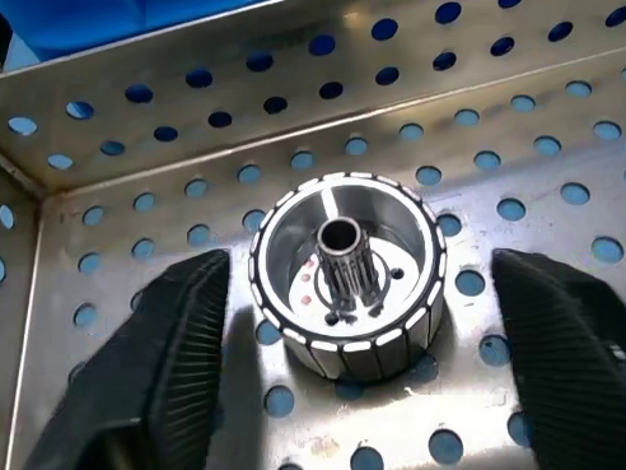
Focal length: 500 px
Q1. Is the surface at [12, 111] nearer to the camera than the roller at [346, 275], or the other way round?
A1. the roller at [346, 275]

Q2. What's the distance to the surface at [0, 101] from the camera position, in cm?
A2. 10.9 cm

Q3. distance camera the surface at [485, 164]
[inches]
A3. 4.8 in

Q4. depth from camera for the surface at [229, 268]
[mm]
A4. 109 mm

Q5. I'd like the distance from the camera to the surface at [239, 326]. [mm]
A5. 112 mm

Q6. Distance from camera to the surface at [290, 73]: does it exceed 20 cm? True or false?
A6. false

